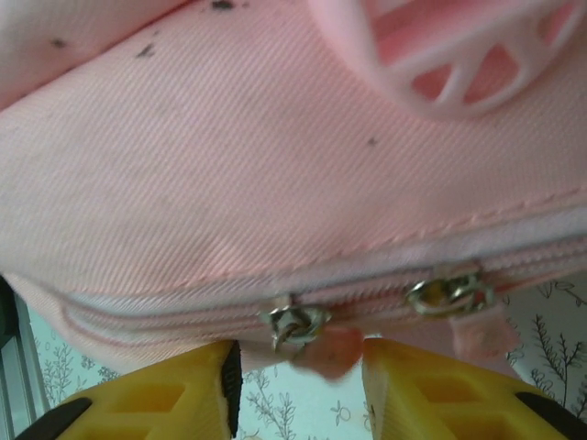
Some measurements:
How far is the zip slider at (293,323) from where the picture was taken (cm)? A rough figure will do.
I'd say 7cm.
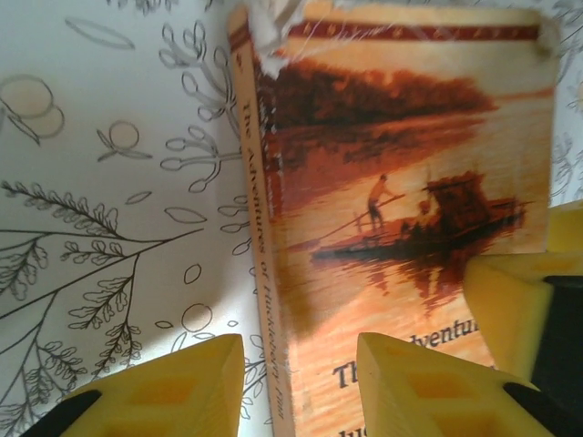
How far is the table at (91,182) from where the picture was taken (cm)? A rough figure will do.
I'd say 9cm.
